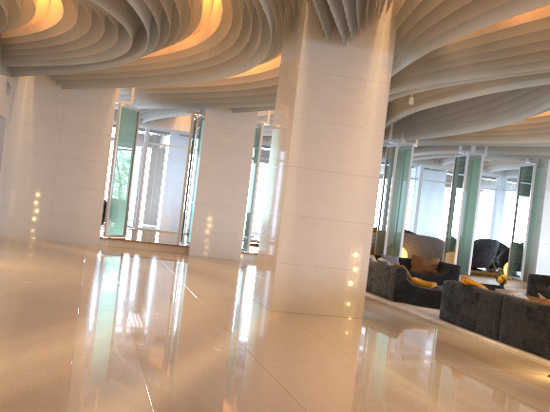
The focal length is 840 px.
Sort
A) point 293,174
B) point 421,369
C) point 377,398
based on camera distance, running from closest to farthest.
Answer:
point 377,398
point 421,369
point 293,174

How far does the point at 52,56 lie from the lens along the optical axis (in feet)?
52.1

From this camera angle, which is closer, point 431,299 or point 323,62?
point 323,62

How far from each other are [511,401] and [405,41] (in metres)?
5.98

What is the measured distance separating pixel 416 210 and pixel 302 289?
19.0 meters

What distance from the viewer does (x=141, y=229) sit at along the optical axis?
27.5 m

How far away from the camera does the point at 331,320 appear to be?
1052 cm

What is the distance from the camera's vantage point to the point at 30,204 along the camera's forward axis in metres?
19.7

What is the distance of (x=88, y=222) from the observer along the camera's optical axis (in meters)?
20.0

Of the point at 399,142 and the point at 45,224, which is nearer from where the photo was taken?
the point at 45,224

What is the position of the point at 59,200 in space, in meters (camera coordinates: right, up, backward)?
(-4.98, 0.12, -19.84)

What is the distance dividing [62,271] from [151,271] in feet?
6.78

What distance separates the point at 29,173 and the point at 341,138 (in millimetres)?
10860

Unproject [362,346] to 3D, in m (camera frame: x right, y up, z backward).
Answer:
(0.90, -1.45, -8.57)

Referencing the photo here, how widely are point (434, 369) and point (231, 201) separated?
13.1 metres

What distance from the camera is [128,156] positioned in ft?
68.2

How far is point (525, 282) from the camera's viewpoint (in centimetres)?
2239

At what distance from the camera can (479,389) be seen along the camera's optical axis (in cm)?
690

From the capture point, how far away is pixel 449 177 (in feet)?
97.6

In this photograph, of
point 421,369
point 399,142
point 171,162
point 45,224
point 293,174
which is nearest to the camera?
point 421,369

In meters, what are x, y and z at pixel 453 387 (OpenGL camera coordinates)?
(1.47, -1.50, -6.86)

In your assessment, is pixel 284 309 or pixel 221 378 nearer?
pixel 221 378

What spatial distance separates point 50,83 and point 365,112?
35.8ft
